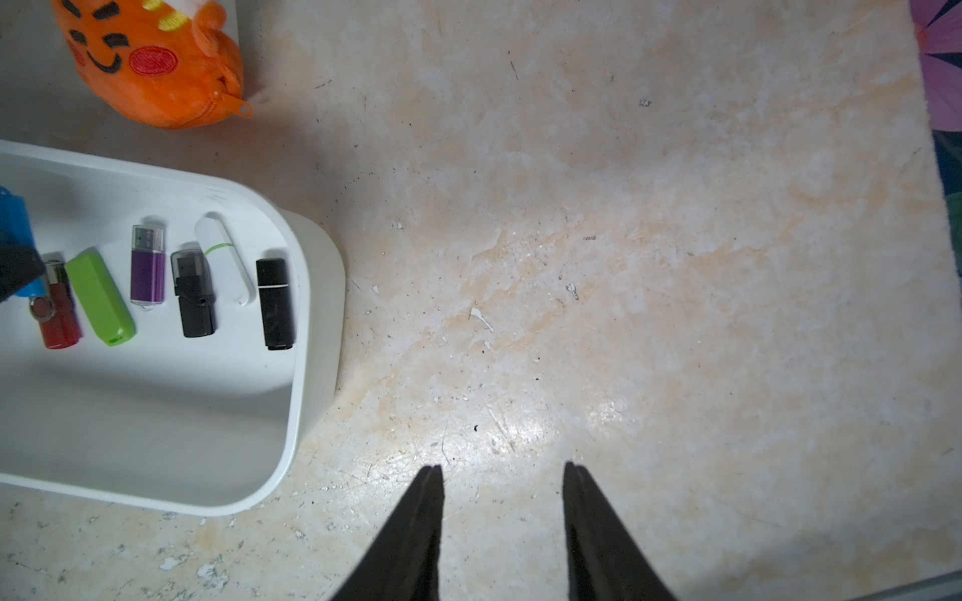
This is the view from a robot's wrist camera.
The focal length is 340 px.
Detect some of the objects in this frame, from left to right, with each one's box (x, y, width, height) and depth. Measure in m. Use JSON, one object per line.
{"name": "orange plush toy", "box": [52, 0, 201, 129], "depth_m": 0.174}
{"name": "purple usb flash drive", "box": [130, 225, 36, 85], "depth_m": 0.224}
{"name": "black usb flash drive", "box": [171, 249, 44, 89], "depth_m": 0.225}
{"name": "white usb flash drive", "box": [194, 217, 61, 89], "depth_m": 0.229}
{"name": "black usb flash drive", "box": [256, 258, 38, 92], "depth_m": 0.224}

